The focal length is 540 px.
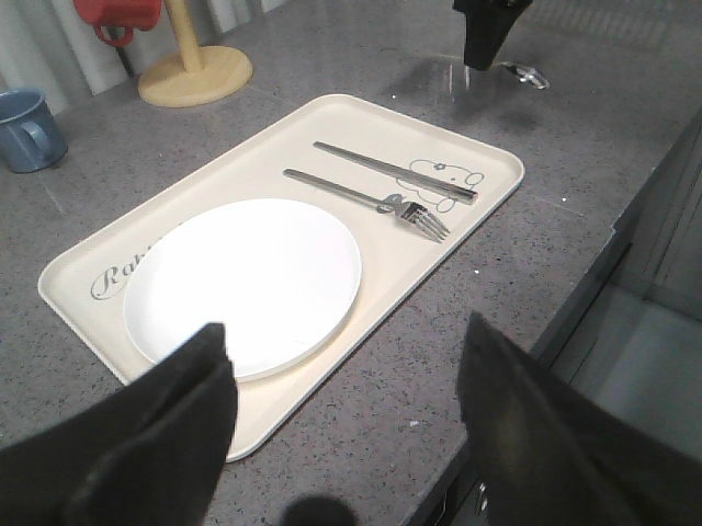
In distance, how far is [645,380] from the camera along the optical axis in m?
1.231

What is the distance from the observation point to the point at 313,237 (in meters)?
0.461

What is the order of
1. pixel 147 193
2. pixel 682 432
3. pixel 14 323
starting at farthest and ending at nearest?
1. pixel 682 432
2. pixel 147 193
3. pixel 14 323

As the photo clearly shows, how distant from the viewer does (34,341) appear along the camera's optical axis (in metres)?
0.423

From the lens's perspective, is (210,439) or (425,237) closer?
(210,439)

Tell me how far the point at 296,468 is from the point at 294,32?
0.662 m

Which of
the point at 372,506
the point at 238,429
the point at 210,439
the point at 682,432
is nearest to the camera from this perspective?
the point at 210,439

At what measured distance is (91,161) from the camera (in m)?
0.607

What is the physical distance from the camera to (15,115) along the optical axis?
1.965ft

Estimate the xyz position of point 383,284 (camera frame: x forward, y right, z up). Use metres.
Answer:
(0.425, 0.025, -0.036)

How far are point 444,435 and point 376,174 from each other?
0.891 feet

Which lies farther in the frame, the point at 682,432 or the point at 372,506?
the point at 682,432

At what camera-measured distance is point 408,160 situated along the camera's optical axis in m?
0.539

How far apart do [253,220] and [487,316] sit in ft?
0.717

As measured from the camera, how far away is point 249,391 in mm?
366

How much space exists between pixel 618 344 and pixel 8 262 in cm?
127.1

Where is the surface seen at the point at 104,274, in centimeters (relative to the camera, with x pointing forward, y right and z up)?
(46.7, -21.3, -3.1)

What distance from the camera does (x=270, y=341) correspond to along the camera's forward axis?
15.39 inches

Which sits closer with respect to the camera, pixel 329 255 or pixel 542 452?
pixel 542 452

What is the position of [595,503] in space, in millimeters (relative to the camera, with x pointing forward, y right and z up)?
(67, 30, -33)

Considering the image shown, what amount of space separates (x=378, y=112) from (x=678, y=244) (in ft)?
3.033

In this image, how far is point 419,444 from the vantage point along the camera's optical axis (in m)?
0.329

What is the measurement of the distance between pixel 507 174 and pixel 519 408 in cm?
44.2
